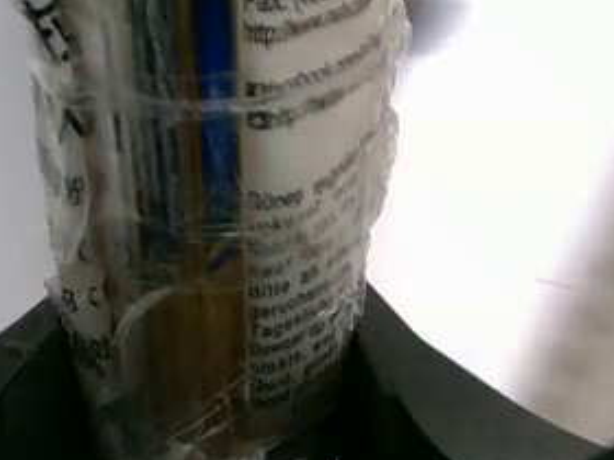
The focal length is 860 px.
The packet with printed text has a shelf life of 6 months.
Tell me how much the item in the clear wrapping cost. I can't tell its price from the photo.
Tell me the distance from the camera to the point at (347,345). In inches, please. 4.2 in
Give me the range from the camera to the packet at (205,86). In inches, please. 2.9 in
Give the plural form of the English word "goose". The plural of "goose" is "geese".
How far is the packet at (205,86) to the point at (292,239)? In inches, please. 0.8 in
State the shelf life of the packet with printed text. Its shelf life is 6 months.
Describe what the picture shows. A blurry close-up shows a packet in crinkled clear plastic, with black printed text on a pale background beside blue and brown stripes, in front of a bright white area with dark shapes near the bottom.
